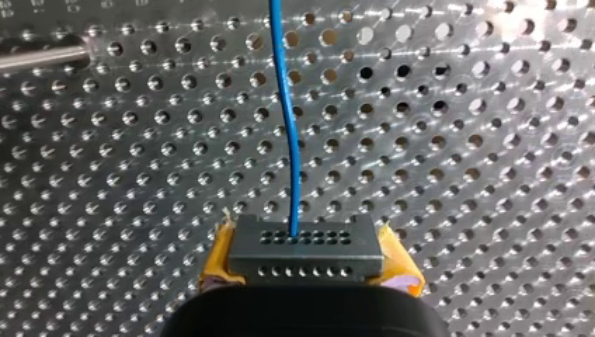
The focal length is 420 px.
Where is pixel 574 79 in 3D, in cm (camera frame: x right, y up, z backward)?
(14.4, 5.3, -22.1)

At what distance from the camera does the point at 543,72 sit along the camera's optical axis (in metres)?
0.222

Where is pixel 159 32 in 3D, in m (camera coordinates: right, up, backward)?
(-0.077, 0.081, -0.234)

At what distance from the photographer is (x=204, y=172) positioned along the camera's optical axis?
26.4 cm

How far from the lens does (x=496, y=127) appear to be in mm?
236

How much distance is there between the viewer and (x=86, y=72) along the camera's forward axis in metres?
0.247

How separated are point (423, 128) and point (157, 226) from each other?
180mm

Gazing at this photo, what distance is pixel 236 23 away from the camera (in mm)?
229

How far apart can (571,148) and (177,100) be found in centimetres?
22.5

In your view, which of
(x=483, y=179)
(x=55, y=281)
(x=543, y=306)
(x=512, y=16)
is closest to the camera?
(x=512, y=16)

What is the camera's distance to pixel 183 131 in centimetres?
25.7

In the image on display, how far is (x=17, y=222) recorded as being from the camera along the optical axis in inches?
11.50

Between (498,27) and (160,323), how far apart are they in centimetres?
29.2

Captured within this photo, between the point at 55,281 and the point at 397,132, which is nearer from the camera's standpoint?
the point at 397,132

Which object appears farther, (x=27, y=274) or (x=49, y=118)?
(x=27, y=274)

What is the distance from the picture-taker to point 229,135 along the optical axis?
0.253 m

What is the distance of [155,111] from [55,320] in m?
0.193

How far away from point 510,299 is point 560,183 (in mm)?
86

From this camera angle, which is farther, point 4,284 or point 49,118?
point 4,284

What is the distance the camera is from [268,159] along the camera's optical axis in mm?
256

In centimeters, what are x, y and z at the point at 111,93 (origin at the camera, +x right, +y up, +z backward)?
(-11.1, 5.1, -25.0)

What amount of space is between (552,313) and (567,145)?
4.63 inches

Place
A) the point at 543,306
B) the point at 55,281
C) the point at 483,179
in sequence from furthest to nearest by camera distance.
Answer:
the point at 55,281 → the point at 543,306 → the point at 483,179
